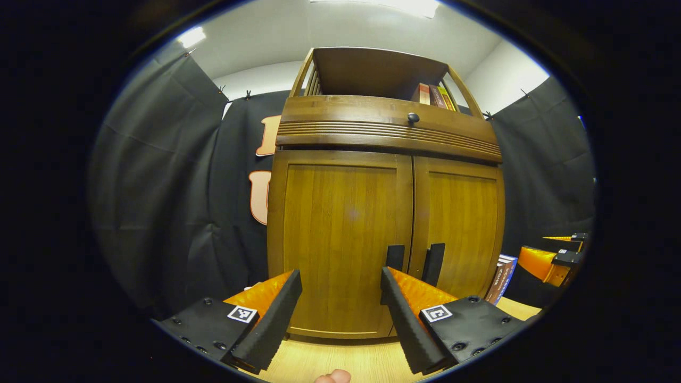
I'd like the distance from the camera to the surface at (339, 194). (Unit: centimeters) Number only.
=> 32.8
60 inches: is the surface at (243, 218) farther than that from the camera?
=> no
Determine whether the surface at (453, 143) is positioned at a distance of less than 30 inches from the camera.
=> yes
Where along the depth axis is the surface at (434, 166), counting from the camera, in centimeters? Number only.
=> 31.8
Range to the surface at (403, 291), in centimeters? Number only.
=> 10.1
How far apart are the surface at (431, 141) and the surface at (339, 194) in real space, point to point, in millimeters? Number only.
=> 239
